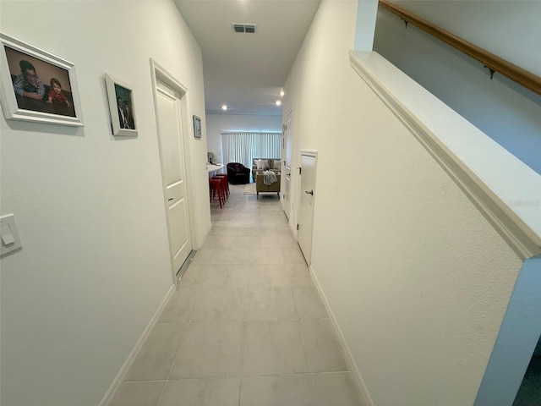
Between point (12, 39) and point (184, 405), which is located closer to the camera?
point (12, 39)

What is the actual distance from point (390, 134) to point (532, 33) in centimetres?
154

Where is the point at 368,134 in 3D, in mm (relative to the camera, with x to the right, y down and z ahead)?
(518, -366, 1115)

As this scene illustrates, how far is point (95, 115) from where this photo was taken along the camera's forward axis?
104cm

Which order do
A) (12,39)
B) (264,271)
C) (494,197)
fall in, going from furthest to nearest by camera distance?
(264,271) > (12,39) > (494,197)

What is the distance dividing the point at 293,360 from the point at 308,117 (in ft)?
7.46

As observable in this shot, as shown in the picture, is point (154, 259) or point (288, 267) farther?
point (288, 267)

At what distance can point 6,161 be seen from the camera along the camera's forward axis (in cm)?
69

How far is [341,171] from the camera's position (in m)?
1.50

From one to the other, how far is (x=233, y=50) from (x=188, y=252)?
9.24 feet

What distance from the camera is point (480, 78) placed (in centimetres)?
157

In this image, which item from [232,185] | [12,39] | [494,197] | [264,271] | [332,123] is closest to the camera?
[494,197]

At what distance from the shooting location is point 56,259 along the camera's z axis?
0.86 metres

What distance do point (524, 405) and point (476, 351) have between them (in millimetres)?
1078

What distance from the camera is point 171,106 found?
214 cm

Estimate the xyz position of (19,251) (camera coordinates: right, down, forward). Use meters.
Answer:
(-0.87, 0.17, 0.73)

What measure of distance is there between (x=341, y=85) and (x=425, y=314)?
139 cm

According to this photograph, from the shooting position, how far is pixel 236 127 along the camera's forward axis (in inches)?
342

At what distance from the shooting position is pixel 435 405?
0.69 meters

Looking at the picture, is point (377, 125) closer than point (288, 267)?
Yes

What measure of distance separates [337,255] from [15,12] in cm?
191

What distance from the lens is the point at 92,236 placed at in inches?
40.8

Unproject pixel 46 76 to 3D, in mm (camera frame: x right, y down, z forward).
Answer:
(-851, -479, 797)
